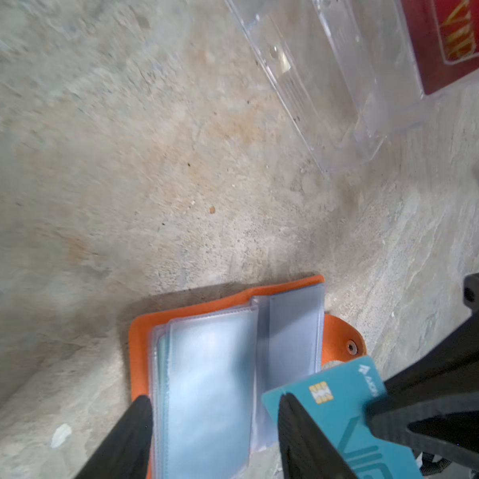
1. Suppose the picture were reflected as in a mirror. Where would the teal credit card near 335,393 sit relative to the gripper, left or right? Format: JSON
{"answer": "left"}
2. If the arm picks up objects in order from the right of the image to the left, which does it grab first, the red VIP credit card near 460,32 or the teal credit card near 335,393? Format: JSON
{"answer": "the red VIP credit card"}
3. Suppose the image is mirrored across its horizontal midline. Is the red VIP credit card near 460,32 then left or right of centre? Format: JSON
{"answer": "right"}
